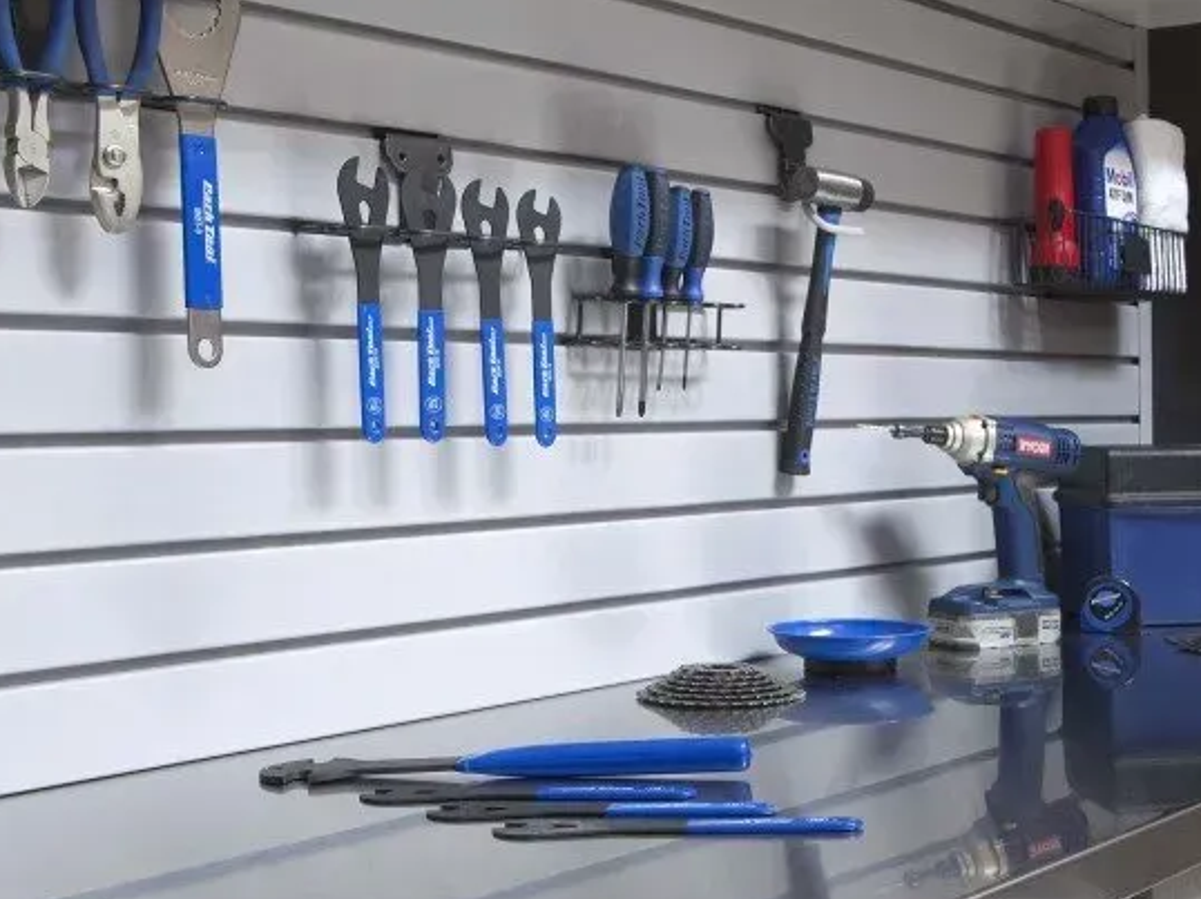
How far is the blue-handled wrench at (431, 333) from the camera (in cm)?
153.5
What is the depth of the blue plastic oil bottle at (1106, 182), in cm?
234.8
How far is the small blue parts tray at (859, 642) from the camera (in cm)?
183.7
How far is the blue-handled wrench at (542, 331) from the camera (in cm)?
162.5
